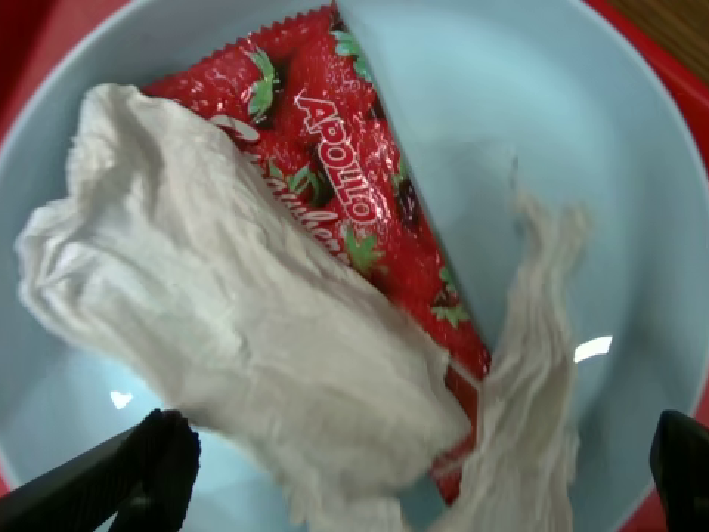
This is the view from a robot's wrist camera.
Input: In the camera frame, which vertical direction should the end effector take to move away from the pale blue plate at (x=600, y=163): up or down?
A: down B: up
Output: A
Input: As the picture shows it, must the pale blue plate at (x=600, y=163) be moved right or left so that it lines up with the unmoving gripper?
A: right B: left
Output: B
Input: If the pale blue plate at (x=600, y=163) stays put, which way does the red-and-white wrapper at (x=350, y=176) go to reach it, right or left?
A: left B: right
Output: B
